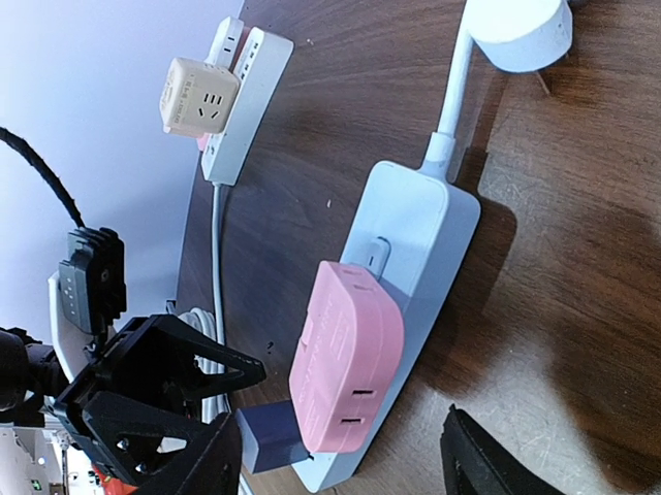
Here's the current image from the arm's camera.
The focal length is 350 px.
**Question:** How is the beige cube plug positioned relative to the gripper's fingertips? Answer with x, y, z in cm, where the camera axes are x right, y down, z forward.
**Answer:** (-11.7, -18.8, 17.3)

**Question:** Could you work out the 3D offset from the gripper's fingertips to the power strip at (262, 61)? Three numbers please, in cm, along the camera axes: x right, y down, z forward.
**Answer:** (-6.5, -21.6, 18.2)

